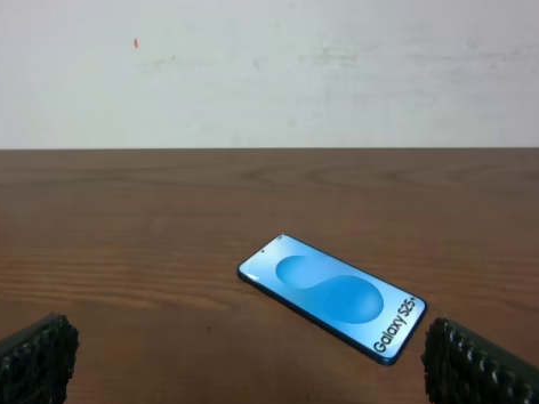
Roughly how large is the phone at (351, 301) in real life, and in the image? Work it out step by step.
Real size ≈ 15.3 cm
Edges: (263, 248), (409, 336)
Size in pixels = √((409 - 263)² + (336 - 248)²) = 170 px
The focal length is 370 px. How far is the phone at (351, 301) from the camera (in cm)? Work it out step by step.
Depth = focal length × real size / size in pixels = 370 × 15.3 / 170 = 33.3 cm
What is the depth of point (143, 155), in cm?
60.1
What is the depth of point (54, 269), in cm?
36.7
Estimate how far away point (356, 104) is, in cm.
57.7
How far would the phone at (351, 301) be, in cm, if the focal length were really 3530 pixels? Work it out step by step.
Depth = focal length × real size / size in pixels = 3530 × 15.3 / 170 = 317.7 cm
